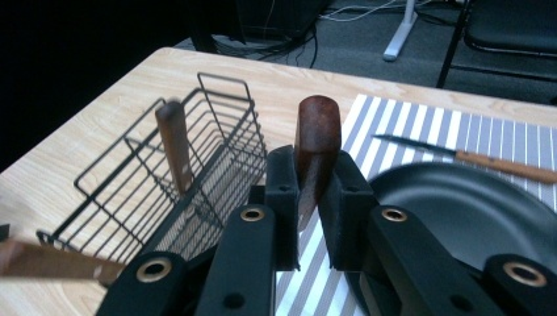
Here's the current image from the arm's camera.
Checking: how far is the spot at pixel (x=491, y=188) from my camera right now? Tell me briefly. Answer: Around 12.0 inches.
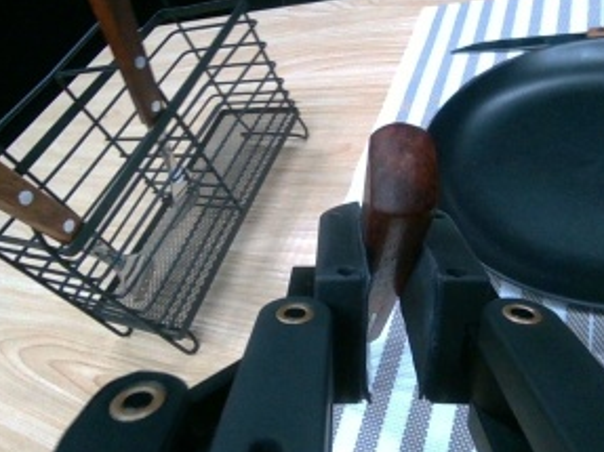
Checking: how far is the spot at pixel (x=480, y=177) from my camera right now? Tell me briefly. Answer: Around 11.5 inches.
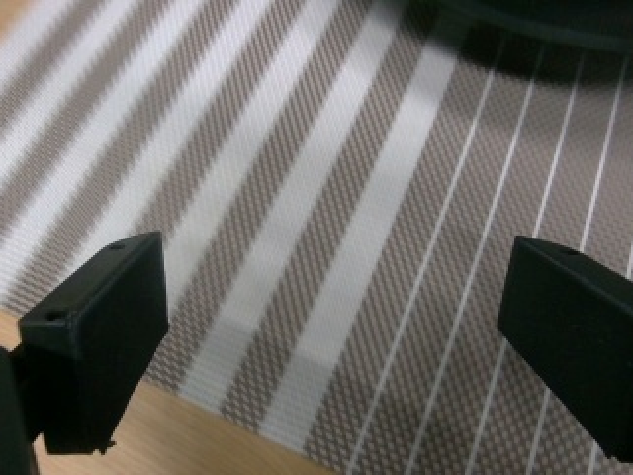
Checking: how far is the spot at pixel (x=321, y=325) from my camera right now? Tell me briefly. Answer: Around 4.5 inches.
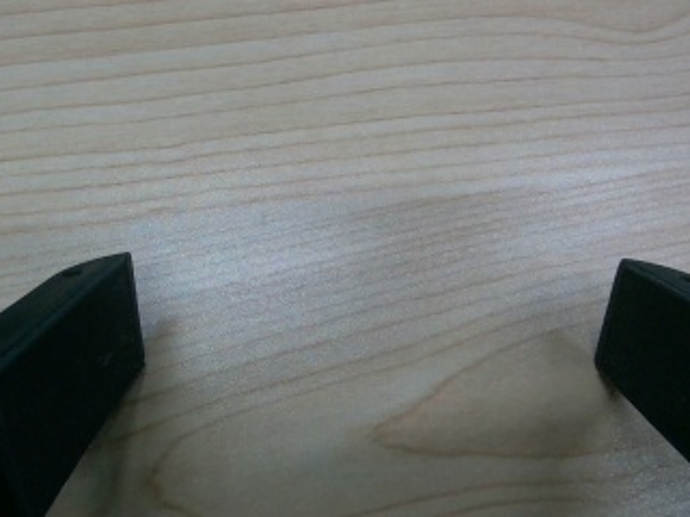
Checking: how far is the spot at pixel (x=479, y=406) from my camera right now? Tell me briefly. Answer: Around 3.8 inches.
